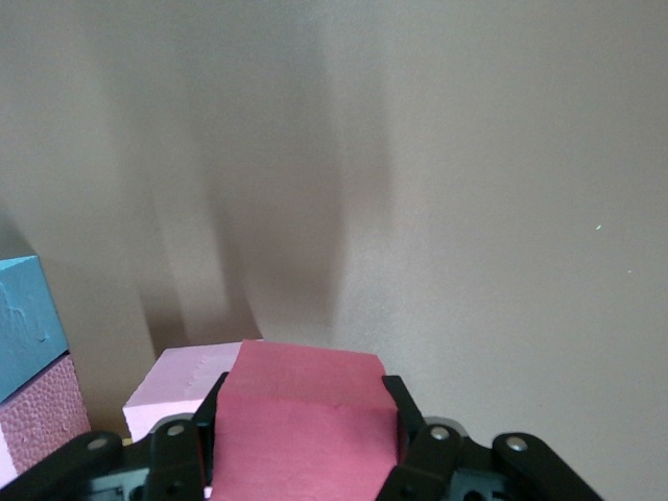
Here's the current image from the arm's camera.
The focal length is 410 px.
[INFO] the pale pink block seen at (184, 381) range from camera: 214 millimetres
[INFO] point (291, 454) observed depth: 119 millimetres
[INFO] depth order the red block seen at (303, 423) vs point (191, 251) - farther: point (191, 251)
